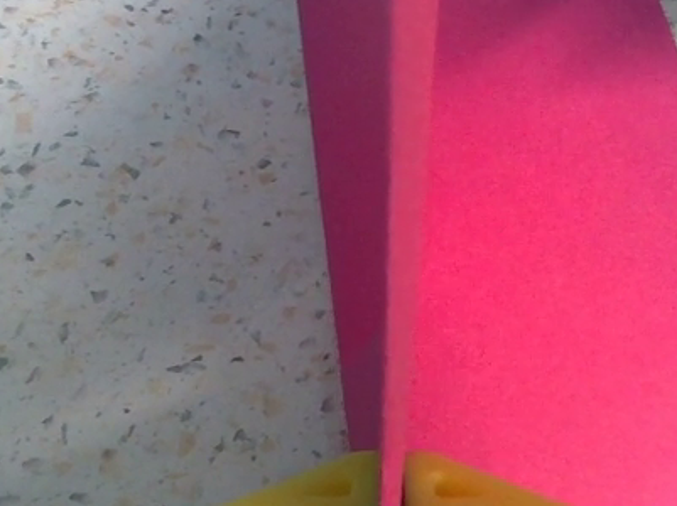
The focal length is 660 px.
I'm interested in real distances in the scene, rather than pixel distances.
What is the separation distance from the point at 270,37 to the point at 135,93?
33 millimetres

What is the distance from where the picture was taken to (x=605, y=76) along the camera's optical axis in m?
0.155

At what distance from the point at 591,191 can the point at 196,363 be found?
91mm

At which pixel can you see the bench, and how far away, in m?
[48, 179], 0.139 m

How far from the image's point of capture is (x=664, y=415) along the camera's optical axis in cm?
12.5

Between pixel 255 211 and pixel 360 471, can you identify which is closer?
pixel 360 471

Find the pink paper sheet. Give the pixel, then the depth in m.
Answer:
(588, 263), 0.136 m

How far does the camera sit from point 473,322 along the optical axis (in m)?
0.129

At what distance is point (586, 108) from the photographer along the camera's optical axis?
151 mm

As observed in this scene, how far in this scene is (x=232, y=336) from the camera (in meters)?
0.128

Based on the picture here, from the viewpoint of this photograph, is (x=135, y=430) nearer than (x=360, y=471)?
No

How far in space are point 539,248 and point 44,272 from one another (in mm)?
99

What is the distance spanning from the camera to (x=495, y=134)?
0.482 ft

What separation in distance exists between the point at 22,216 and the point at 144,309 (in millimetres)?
32

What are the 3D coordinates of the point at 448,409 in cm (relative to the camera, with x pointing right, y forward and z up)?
(2.1, 12.3, -2.9)

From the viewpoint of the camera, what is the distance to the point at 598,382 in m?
0.126

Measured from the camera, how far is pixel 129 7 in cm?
15.6

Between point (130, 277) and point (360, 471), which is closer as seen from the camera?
point (360, 471)

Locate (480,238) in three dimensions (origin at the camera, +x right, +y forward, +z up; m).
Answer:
(0.030, 0.136, 0.003)
